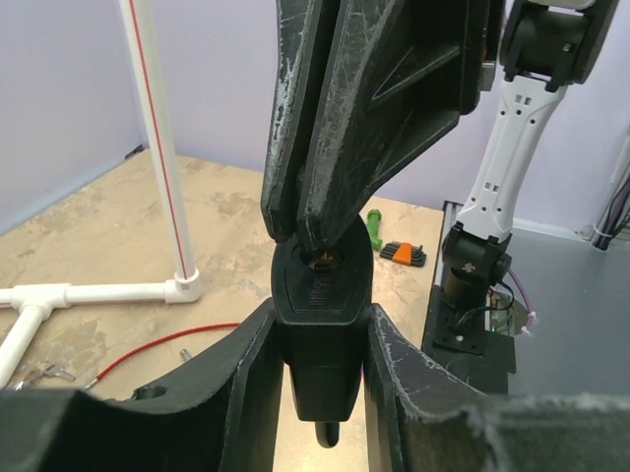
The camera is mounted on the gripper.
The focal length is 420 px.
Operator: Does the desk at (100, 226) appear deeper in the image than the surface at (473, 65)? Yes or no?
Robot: Yes.
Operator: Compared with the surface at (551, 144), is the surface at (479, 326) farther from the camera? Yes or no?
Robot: No.
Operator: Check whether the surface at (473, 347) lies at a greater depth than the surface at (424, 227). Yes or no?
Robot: No.
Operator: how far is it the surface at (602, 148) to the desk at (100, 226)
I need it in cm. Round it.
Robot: About 91 cm.
